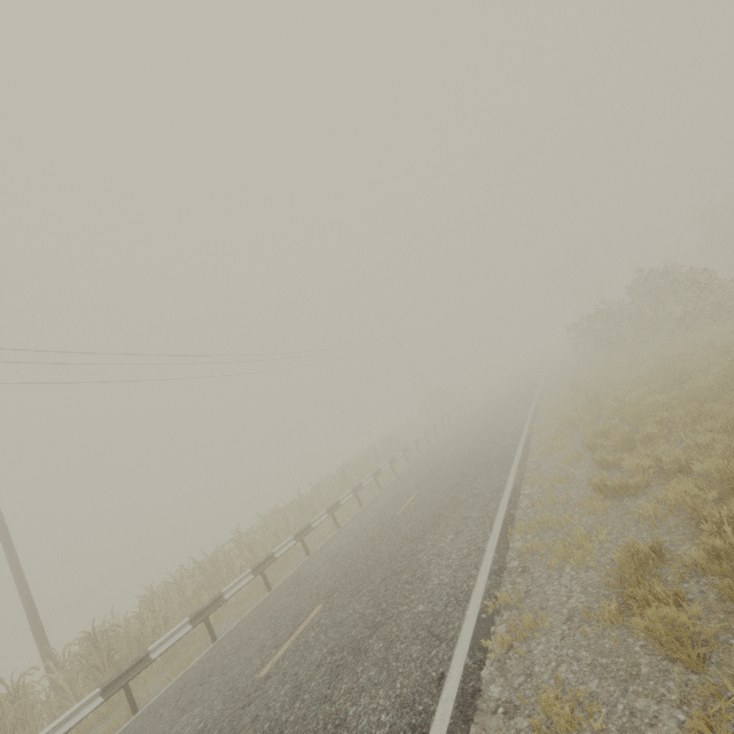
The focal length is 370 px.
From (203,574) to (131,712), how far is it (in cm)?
513

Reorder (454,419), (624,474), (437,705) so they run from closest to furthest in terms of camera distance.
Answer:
1. (437,705)
2. (624,474)
3. (454,419)

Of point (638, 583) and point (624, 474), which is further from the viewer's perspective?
point (624, 474)

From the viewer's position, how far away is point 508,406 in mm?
22109

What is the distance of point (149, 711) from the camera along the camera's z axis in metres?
7.02

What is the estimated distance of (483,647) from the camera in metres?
4.39

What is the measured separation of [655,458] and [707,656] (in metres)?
4.21

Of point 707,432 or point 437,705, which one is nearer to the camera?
point 437,705

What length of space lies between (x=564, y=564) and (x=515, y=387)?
28.1 meters

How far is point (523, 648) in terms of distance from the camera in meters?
4.15

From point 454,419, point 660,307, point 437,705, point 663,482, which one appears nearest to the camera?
point 437,705

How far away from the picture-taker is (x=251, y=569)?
1073cm

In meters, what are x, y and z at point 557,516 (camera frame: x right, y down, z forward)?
(3.47, 2.72, 6.67)

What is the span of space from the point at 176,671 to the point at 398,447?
66.9 feet

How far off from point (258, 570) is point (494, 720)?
908 cm

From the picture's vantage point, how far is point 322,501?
1869 centimetres

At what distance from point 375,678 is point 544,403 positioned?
16.0m

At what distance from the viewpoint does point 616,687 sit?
322 centimetres

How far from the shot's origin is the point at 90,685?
388 inches

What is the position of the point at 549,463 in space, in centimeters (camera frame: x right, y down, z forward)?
(477, 253, 956)

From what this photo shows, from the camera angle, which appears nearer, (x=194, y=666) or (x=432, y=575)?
(x=432, y=575)
